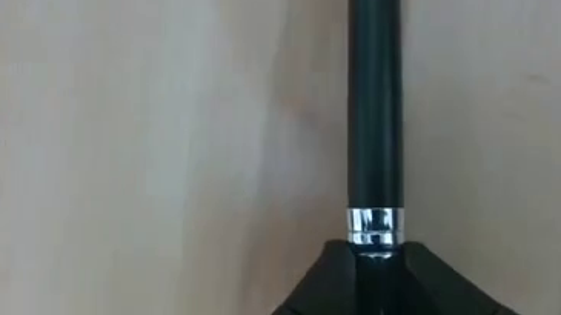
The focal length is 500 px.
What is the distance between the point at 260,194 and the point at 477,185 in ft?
0.159

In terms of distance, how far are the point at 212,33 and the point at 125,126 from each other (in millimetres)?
30

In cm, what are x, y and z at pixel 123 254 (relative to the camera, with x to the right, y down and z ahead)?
(-3.7, 2.3, 12.3)

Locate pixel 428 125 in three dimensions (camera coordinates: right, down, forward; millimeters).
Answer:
(32, -7, 106)

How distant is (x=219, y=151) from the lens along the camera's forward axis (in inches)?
4.61

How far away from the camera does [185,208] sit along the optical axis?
0.391 feet

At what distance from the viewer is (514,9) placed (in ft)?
0.334

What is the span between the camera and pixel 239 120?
0.116 m

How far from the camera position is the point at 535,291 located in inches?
4.01

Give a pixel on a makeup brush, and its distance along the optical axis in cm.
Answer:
(374, 69), 10.3 cm

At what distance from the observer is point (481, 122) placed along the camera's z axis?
0.104 m

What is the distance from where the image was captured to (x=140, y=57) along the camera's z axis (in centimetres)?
12.1

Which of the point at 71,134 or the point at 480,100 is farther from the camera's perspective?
the point at 71,134

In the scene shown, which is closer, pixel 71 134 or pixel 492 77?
pixel 492 77

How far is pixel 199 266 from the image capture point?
0.389 ft

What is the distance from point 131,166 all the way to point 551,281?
99 millimetres
